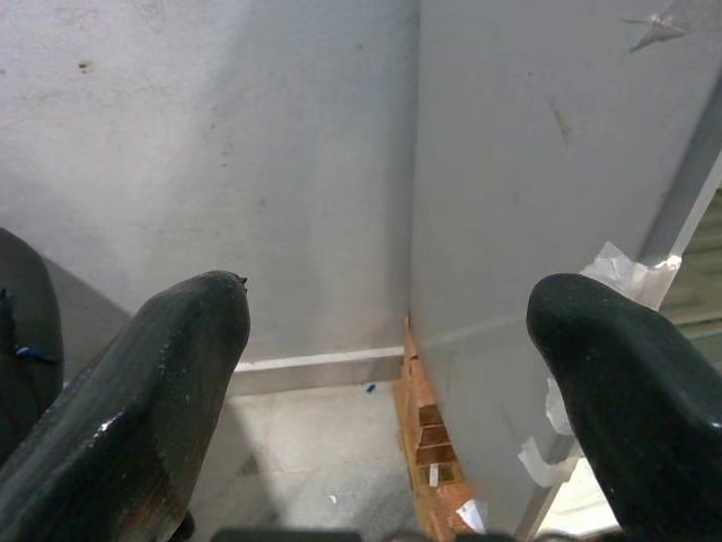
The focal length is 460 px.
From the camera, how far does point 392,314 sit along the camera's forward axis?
2.864 feet

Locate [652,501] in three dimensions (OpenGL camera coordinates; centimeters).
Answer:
(4.2, -3.3, -6.5)

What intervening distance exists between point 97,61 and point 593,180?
1.897ft

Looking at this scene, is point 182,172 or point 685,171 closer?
point 685,171

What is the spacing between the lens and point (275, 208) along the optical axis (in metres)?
0.70

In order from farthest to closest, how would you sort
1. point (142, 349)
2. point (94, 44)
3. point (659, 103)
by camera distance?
point (94, 44)
point (659, 103)
point (142, 349)

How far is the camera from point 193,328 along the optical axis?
7.1cm

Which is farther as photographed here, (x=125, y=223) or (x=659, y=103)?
(x=125, y=223)

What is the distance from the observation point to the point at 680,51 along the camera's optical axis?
192mm

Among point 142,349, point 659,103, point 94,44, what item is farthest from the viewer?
point 94,44

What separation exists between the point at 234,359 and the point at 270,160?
23.48 inches

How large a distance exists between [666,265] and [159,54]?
0.58 meters

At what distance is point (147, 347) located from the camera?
0.212 feet

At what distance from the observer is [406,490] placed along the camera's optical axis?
0.81 metres

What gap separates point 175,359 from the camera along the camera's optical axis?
0.07 meters

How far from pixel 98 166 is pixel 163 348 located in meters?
0.68

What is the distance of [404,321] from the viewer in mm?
885

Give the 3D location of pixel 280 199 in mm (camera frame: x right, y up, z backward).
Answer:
(-125, 107, -696)

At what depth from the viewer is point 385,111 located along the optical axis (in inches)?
24.79

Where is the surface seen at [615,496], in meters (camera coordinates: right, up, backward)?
(0.041, -0.037, -0.073)

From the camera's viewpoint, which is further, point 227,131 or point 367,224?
point 367,224

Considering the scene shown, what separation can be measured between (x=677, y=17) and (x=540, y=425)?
28.9 cm

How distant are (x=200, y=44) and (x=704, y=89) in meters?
0.54
